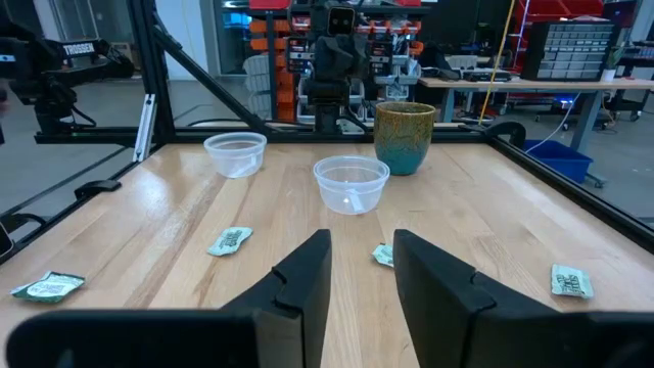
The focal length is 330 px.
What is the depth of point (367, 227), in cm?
42.2
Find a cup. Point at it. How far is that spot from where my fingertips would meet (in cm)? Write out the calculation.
Where the fingertips would meet: at (360, 242), depth ≈ 10.9 cm
Cup: at (403, 118), depth ≈ 51.0 cm
Forward = object depth - fingertip depth = 51.0 - 10.9 = 40.1 cm
Right of the fingertips ≈ 10.4 cm
Down from the fingertips ≈ -12.4 cm
Straight-line distance = sqrt(forward^2 + right^2 + down^2) = sqrt(40.1^2 + 10.4^2 + (-12.4)^2) = 43.2 cm
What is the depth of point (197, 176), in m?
0.566
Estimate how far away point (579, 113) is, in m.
2.683
